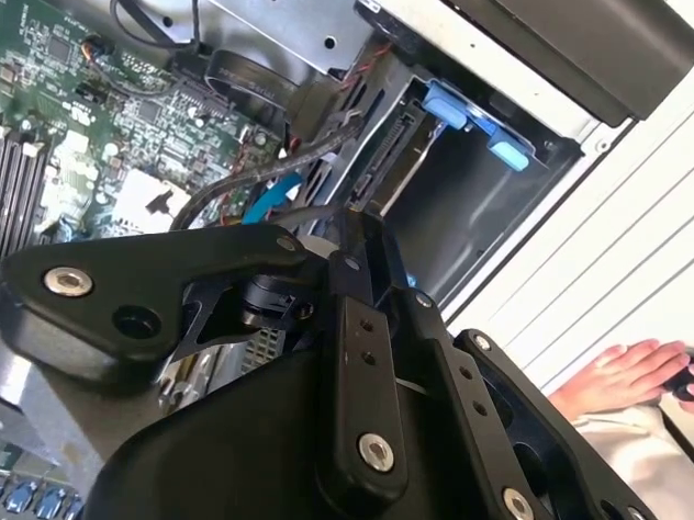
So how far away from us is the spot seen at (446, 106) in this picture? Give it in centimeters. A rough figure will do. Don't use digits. fifteen centimetres
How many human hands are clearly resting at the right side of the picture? One hand
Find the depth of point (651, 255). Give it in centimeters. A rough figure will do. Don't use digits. thirty-eight centimetres
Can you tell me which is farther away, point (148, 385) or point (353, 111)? point (353, 111)
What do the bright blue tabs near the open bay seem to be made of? They seem to be made of plastic.
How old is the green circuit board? The photo doesn't show how old the circuit board is, so I can't tell.
